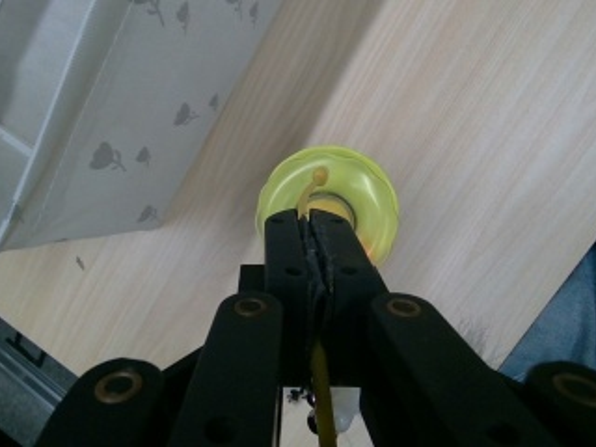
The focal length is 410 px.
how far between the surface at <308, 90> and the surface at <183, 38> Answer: about 13.6 cm
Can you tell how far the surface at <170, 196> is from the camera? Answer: about 36.9 cm
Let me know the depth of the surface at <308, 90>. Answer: about 35.6 cm
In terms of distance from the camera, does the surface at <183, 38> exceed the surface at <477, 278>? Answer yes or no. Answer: no
